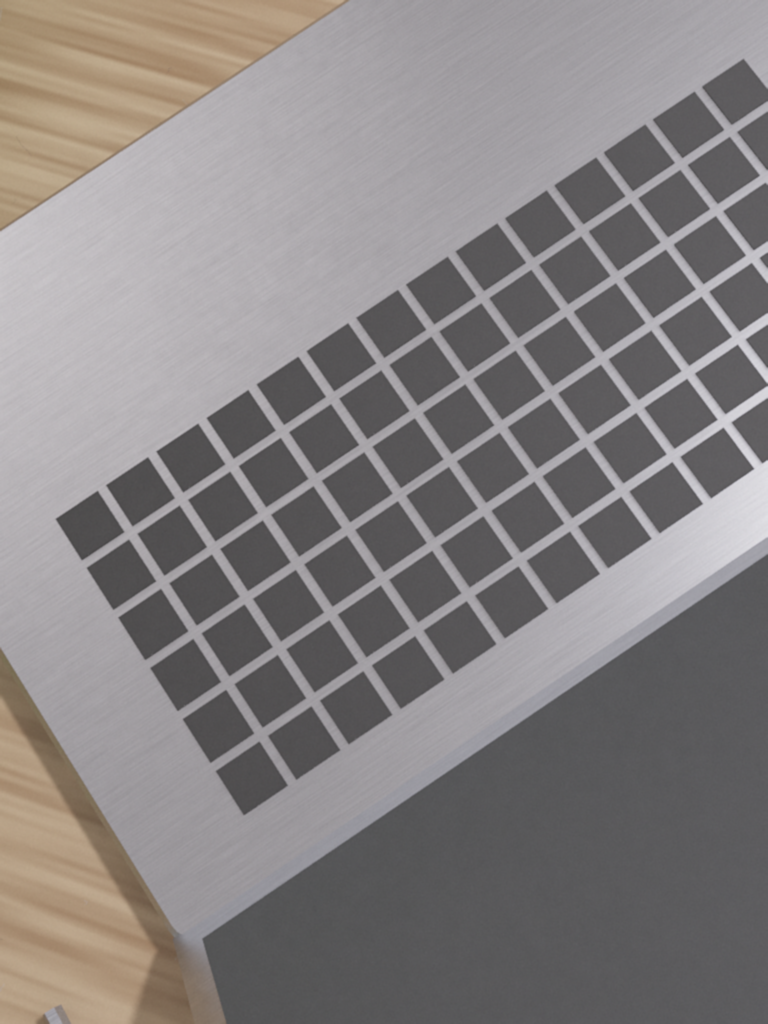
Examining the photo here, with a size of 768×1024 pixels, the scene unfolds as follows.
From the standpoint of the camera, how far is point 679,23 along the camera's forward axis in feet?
2.021

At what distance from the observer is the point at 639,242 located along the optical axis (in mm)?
601

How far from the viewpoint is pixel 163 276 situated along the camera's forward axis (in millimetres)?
616

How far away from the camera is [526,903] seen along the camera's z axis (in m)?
0.489

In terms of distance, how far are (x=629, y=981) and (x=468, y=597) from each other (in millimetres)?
167

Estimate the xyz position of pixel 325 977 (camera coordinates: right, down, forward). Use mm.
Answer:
(-16, 124, 510)

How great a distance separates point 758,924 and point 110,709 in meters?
0.230

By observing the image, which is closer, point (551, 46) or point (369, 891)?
point (369, 891)

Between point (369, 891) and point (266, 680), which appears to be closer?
point (369, 891)

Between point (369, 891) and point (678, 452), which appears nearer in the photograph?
point (369, 891)

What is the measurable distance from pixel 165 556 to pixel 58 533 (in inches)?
1.40

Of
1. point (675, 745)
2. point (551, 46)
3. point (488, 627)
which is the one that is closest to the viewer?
point (675, 745)

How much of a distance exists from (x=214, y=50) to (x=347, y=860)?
0.903ft

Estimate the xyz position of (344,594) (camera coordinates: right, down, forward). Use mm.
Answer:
(-12, 25, 587)

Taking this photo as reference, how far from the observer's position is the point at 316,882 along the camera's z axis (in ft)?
1.814

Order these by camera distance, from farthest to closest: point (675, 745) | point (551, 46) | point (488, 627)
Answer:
1. point (551, 46)
2. point (488, 627)
3. point (675, 745)

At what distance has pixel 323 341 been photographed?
0.605 m

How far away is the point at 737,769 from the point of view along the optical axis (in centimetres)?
48.8

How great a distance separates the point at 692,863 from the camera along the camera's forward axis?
1.528 ft

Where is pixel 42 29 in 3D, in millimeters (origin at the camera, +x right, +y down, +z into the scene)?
(-116, -164, 652)

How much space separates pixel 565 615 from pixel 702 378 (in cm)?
8.5

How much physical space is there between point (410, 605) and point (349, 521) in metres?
0.033

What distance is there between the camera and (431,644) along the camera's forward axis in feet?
1.909
